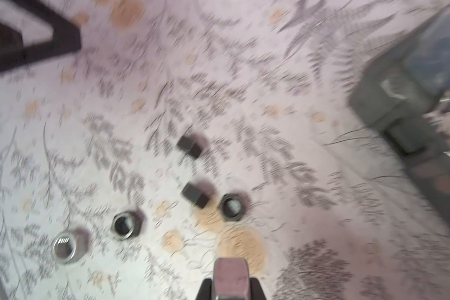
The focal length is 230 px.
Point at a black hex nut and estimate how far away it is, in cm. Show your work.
Pixel: (195, 195)
Edge pixels: (184, 187), (206, 204)
Apparent span = sqrt((206 - 184)^2 + (204 - 187)^2) = 28 px
True span ≈ 2.2 cm
Distance from the camera = focal length * true span / apparent span = 230 * 2.2 / 28 = 18.1 cm
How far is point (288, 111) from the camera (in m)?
0.210
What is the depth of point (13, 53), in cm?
11.8
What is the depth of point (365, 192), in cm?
18.7
